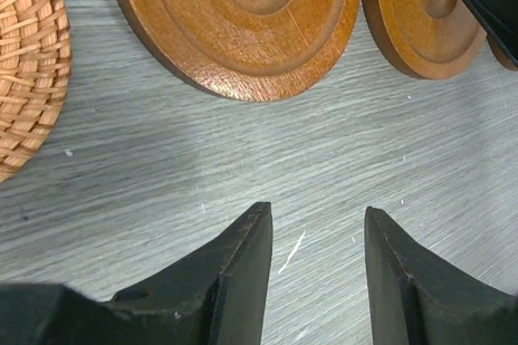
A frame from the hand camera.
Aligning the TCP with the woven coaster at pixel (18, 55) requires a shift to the left.
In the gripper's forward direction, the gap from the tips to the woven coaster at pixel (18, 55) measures 0.024 m.
